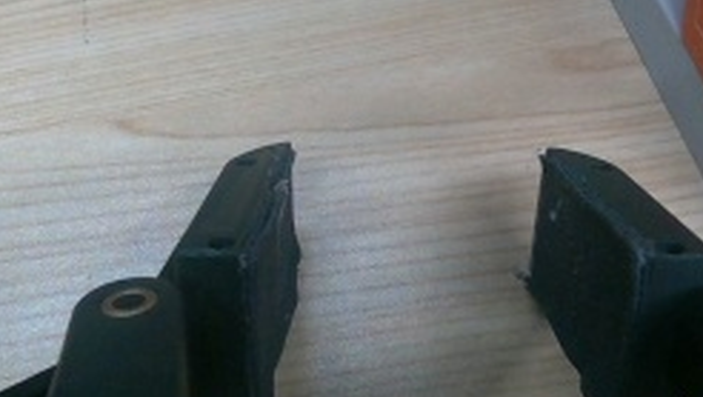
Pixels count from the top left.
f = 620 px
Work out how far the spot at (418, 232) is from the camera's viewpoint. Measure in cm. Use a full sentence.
The spot at (418, 232) has a depth from the camera of 11.4cm.

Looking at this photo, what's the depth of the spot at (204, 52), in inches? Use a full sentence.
The range from the camera to the spot at (204, 52) is 5.2in.

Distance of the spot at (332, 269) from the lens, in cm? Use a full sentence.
Relative to the camera, the spot at (332, 269) sits at a depth of 11.0cm.

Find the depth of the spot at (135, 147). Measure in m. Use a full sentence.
From the viewpoint of this photo, the spot at (135, 147) is 0.122m away.

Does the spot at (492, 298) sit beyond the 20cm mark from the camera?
no

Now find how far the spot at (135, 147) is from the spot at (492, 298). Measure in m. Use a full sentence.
Between the spot at (492, 298) and the spot at (135, 147), the distance is 0.074m.

